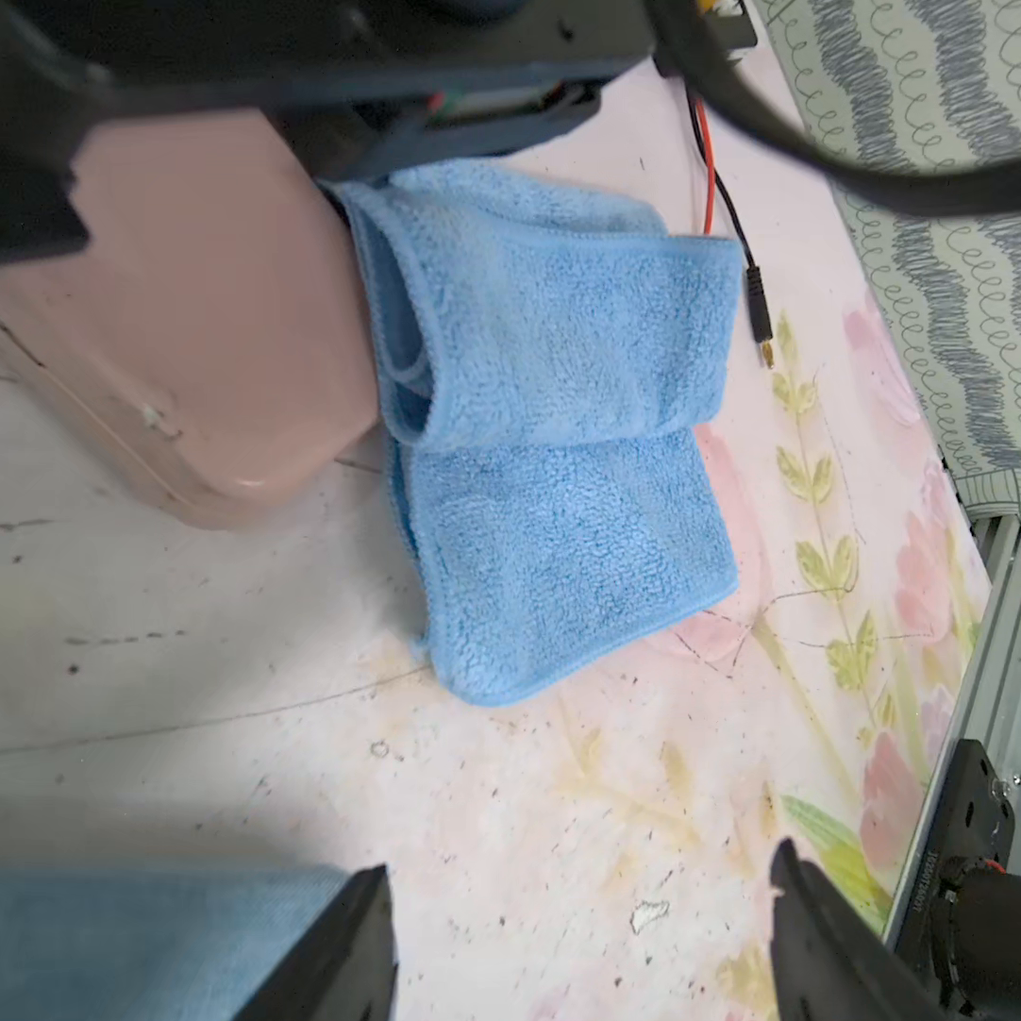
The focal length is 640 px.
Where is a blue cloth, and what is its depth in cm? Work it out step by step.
Pixel: (551, 316)
Edge pixels: (528, 178), (620, 645)
Span in the image = sqrt((620 - 528)^2 + (645 - 178)^2) = 476 px
Actual span ≈ 13.9 cm
Depth = focal length * actual span / span in the image = 640 * 13.9 / 476 = 18.7 cm
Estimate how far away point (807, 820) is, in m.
0.283
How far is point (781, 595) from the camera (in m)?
0.295
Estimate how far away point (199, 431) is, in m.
0.127
